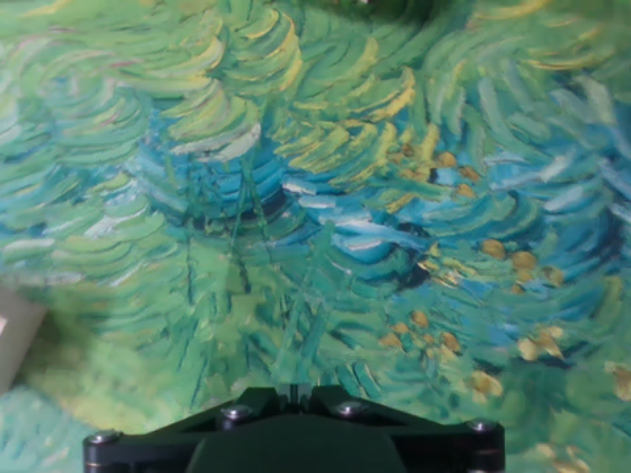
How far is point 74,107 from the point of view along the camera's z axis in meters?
0.389

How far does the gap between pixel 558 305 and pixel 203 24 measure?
29.7 centimetres

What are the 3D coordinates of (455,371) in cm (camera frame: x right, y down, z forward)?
(9.1, 8.7, 38.9)

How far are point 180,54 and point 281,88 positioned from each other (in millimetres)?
71

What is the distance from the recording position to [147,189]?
15.30 inches

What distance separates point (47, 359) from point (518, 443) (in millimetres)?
309

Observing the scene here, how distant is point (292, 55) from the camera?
15.45 inches

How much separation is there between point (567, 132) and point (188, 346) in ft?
0.935

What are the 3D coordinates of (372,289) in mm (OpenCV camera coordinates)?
(37, 35, 389)

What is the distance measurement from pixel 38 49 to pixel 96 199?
0.348 feet

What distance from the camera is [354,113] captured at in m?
0.393

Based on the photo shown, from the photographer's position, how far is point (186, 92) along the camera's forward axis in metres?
0.391

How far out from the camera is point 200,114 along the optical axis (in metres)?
0.391

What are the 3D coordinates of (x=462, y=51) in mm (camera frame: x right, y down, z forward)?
(97, -122, 395)

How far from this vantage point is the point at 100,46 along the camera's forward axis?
0.390 meters

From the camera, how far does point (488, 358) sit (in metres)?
0.389

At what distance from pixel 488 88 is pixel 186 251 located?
0.226m

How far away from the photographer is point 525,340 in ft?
1.280
